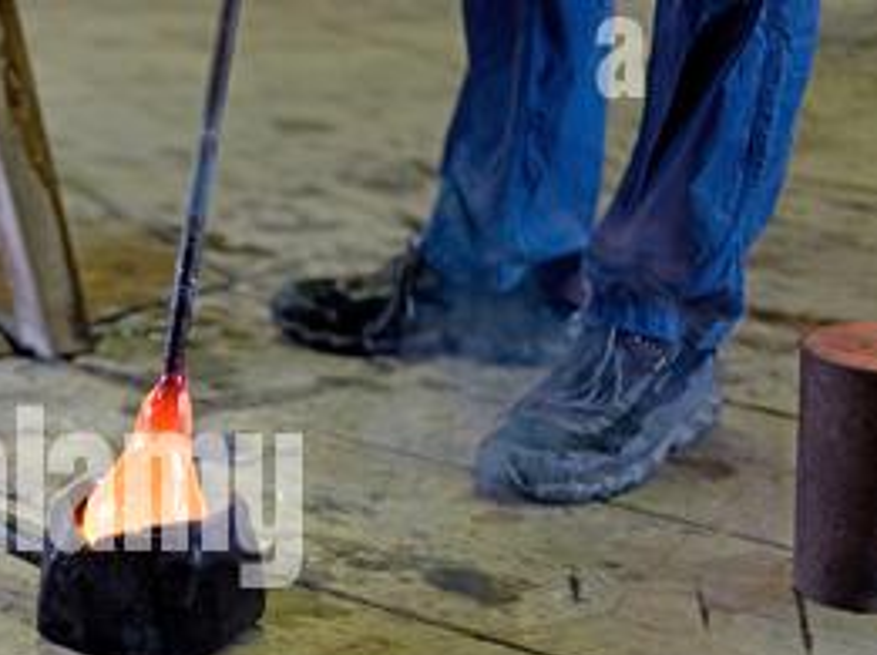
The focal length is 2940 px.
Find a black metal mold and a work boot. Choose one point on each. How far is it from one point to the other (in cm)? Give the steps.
Black metal mold: at (149, 589), depth: about 231.2 cm
Work boot: at (425, 317), depth: about 300.8 cm
Difference across the image: about 39.2 cm
Depth difference = 300.8 - 231.2 = 69.6 cm
Distance = sqrt(difference across the image^2 + depth difference^2) = sqrt(39.2^2 + 69.6^2) = 79.9 cm
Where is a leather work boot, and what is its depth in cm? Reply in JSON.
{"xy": [603, 421], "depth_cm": 266.5}
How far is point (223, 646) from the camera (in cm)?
237.5
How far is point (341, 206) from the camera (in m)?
3.495
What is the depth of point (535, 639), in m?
2.410
